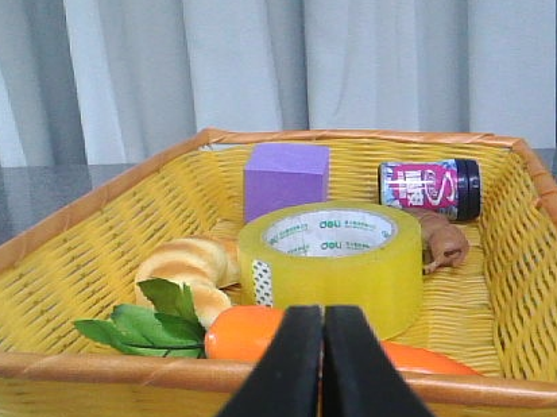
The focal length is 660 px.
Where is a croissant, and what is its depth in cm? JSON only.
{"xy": [186, 267], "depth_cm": 38.0}
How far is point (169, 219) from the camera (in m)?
0.480
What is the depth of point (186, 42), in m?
0.741
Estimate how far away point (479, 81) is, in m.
0.728
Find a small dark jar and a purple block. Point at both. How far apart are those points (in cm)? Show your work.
Small dark jar: pixel (430, 188), depth ≈ 51.1 cm
Purple block: pixel (287, 178), depth ≈ 48.2 cm
Offset in the image plane ≈ 10.9 cm
Depth offset = 51.1 - 48.2 = 2.9 cm
Straight-line distance = √(offset in the image plane² + depth offset²) = √(10.9² + 2.9²) = 11.3 cm
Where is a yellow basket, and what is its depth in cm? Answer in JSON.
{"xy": [16, 257], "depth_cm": 33.3}
